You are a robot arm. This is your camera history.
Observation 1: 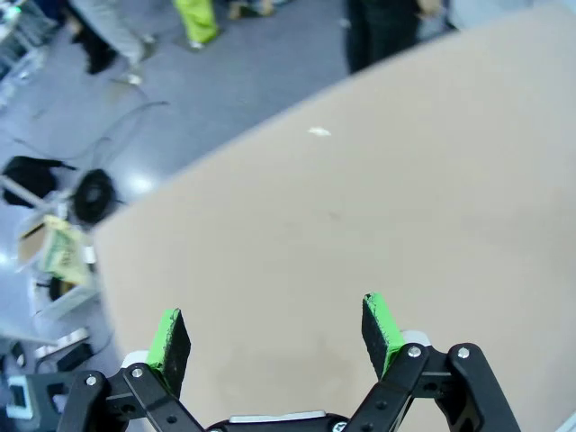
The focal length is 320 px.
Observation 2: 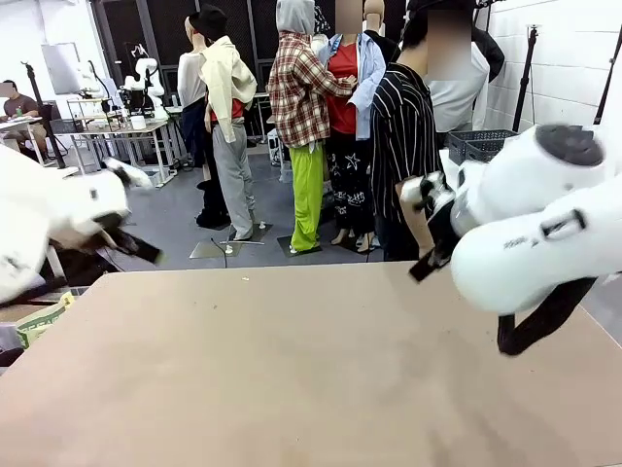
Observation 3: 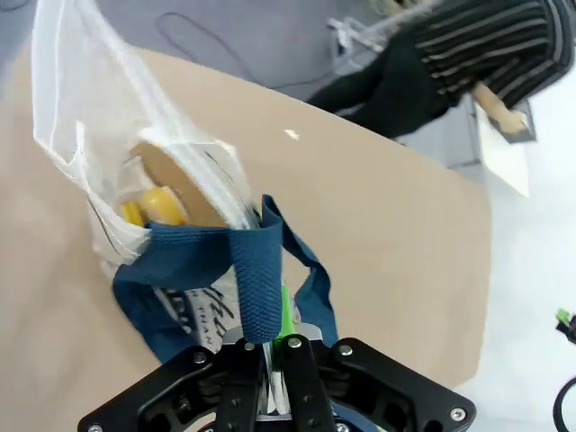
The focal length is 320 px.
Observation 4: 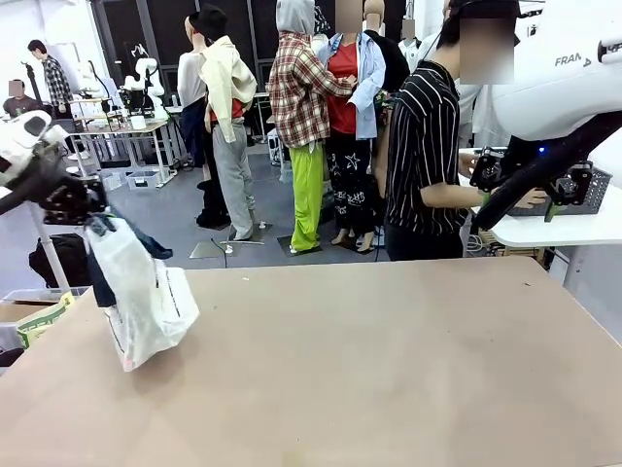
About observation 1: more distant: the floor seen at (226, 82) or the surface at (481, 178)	floor seen at (226, 82)
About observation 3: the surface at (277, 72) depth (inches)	63
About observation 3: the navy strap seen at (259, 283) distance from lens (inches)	4
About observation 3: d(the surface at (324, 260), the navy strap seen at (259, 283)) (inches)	16
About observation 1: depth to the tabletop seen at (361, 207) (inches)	17
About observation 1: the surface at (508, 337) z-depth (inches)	13
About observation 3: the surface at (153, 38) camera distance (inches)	49
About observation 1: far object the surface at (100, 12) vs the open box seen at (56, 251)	surface at (100, 12)
